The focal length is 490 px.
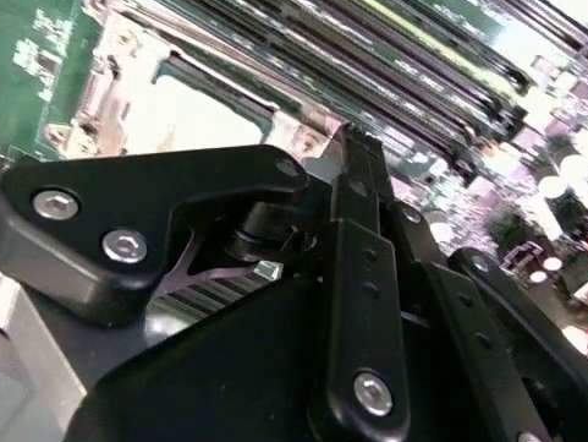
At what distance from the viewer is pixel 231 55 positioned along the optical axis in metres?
0.15

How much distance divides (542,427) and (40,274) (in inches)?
3.04

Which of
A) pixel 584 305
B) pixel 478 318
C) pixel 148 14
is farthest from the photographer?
pixel 584 305

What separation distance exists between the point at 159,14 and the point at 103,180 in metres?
0.09

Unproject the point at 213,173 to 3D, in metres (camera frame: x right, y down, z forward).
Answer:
(-0.017, -0.010, 0.100)

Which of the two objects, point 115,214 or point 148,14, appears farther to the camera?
point 148,14

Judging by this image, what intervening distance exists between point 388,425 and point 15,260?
5.7 cm

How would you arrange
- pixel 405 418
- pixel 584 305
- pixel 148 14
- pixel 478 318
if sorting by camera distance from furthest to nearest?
pixel 584 305
pixel 148 14
pixel 478 318
pixel 405 418

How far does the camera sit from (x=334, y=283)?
0.269 feet

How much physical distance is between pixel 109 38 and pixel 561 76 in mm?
144

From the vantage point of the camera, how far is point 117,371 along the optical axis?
0.203ft

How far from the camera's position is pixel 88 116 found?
0.17 metres

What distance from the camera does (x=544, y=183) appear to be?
0.523 feet

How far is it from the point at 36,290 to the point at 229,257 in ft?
0.15

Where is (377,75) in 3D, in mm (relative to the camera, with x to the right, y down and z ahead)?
(27, -47, 152)

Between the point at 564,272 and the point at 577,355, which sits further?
the point at 564,272

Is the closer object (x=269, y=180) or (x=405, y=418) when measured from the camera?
(x=405, y=418)

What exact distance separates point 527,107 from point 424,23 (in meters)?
0.04

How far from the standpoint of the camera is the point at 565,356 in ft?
0.32

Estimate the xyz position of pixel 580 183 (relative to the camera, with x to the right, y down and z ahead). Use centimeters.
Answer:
(10.1, -1.3, 16.5)

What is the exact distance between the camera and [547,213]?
174mm

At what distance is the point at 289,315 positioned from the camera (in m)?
0.08

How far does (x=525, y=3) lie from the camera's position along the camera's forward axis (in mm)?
130
